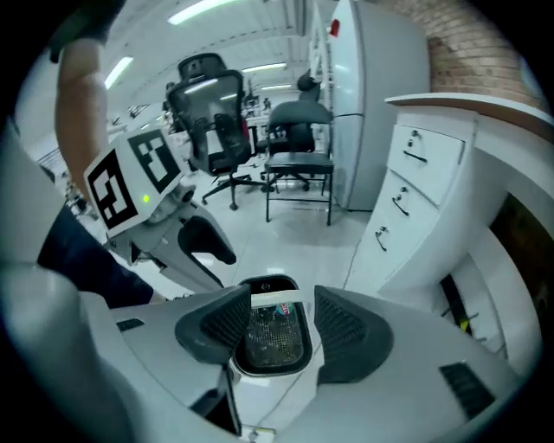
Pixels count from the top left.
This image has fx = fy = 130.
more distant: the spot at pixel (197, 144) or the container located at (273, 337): The spot at pixel (197, 144)
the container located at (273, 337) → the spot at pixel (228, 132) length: 116.7cm
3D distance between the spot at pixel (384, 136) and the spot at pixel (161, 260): 105.9cm
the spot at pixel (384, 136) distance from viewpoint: 58.4cm
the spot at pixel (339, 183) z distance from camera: 93.6cm
